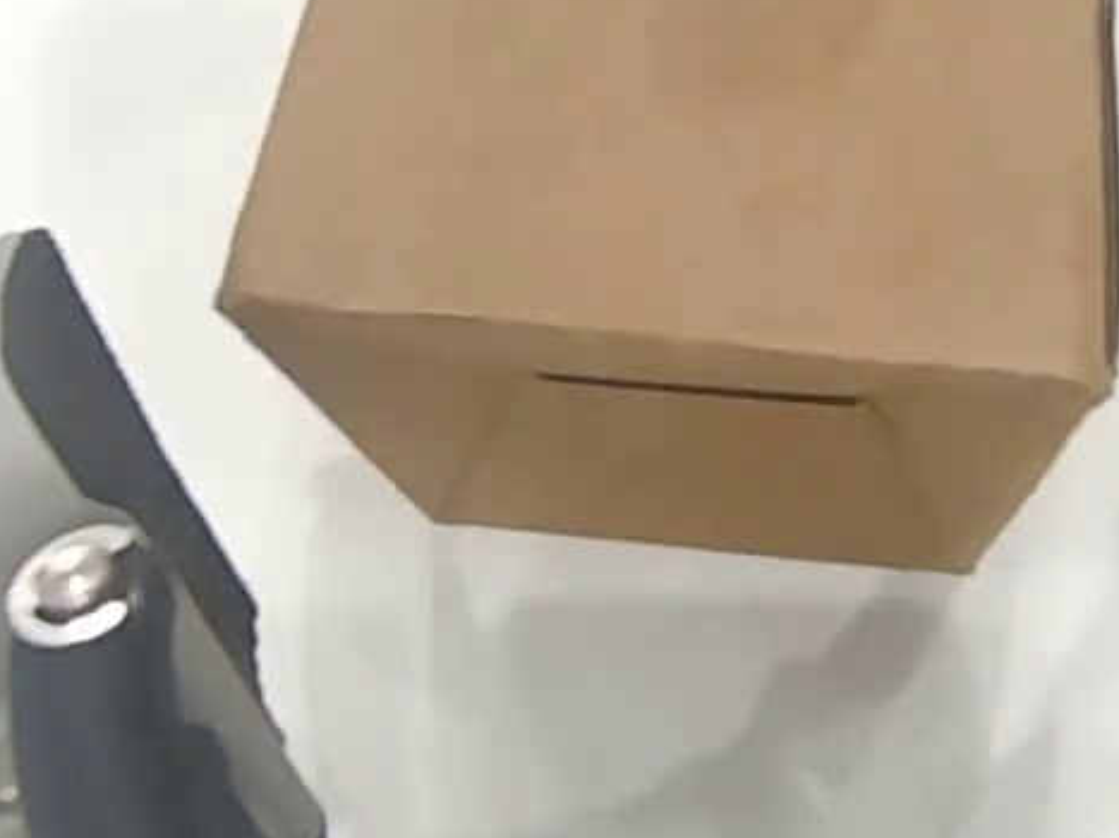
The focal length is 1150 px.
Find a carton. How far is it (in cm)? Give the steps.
Position in the image: (700, 84)
Endpoints: (266, 129), (1116, 101)
Span in the image = √((1116 − 266)² + (129 − 101)²) = 850 px
True span ≈ 8.1 cm
Depth = focal length × true span ÷ span in the image = 1150 × 8.1 ÷ 850 = 11.0 cm
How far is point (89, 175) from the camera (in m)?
0.201
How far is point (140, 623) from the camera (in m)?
0.074
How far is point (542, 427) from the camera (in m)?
0.126
